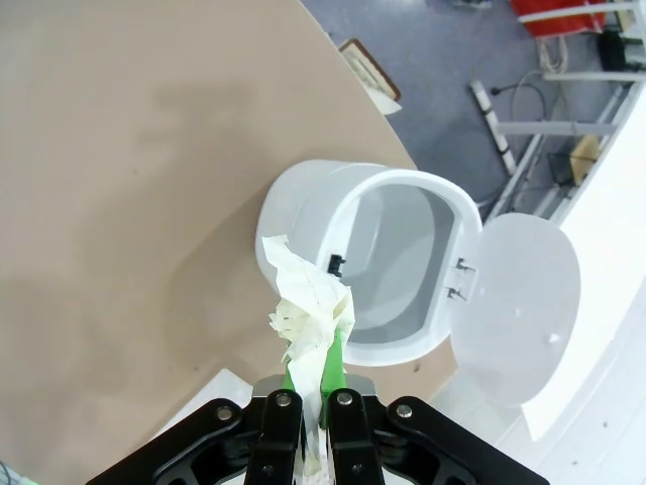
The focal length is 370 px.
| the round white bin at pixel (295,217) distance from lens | 0.242m. |
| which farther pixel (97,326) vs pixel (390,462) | Pixel (97,326). |
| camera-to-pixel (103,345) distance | 0.292m. |
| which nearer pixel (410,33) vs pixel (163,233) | Pixel (163,233). |
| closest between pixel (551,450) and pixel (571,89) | Pixel (551,450). |
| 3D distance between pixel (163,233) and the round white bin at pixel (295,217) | 0.128m. |
